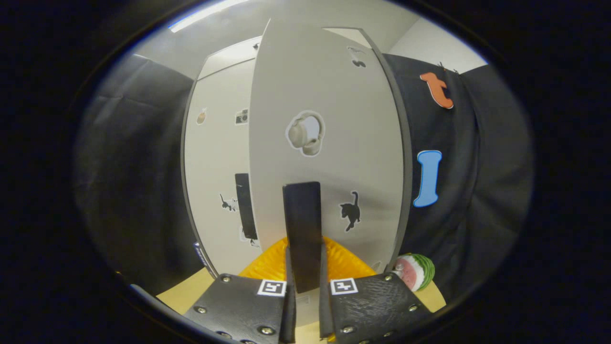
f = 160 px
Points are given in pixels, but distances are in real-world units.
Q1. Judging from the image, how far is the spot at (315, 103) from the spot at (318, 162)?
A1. ~9.2 cm

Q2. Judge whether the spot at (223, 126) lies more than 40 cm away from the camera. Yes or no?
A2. no

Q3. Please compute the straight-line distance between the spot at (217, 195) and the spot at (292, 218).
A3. ~25.4 cm

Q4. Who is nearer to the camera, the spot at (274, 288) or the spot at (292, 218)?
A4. the spot at (274, 288)

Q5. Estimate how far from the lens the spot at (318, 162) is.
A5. ~19.3 cm

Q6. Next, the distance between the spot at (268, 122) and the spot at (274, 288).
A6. ~17.9 cm

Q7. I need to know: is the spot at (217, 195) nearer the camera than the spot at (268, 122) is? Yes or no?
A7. no

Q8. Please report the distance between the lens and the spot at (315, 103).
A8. ~18.7 cm

